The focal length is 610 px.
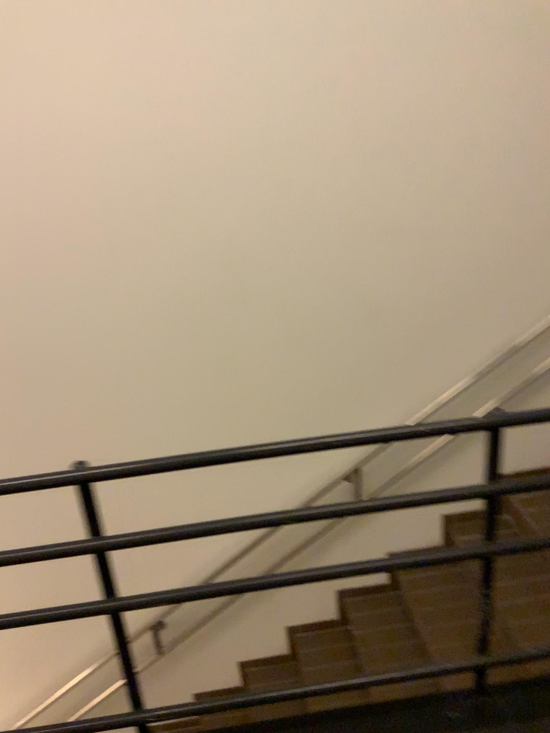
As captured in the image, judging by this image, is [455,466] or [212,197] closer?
[212,197]

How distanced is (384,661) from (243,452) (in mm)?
1944

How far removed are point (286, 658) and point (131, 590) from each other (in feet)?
2.91

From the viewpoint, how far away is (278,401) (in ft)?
8.73

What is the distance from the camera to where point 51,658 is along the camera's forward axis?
121 inches

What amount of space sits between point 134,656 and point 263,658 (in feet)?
2.19

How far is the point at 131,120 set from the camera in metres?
2.15

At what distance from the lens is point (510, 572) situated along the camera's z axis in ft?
8.05

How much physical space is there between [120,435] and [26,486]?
130 cm

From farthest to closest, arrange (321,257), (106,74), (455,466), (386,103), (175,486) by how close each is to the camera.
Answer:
(175,486) → (455,466) → (321,257) → (386,103) → (106,74)

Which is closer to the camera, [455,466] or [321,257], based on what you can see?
[321,257]

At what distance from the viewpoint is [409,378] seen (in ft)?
8.87

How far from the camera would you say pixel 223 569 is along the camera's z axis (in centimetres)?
292

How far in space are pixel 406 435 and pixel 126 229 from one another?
4.77 feet

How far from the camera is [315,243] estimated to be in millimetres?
2410

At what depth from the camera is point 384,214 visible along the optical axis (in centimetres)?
240

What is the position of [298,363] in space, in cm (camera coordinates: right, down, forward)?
(10, 2, 260)

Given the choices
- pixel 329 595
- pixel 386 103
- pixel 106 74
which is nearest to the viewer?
pixel 106 74

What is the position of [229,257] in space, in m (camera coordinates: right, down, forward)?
(-0.18, -0.40, 2.39)

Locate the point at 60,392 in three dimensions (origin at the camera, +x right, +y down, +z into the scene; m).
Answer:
(-0.89, 0.14, 2.53)

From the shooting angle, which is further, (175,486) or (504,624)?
(175,486)

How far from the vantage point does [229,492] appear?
277 centimetres

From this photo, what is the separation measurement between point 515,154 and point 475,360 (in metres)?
0.87
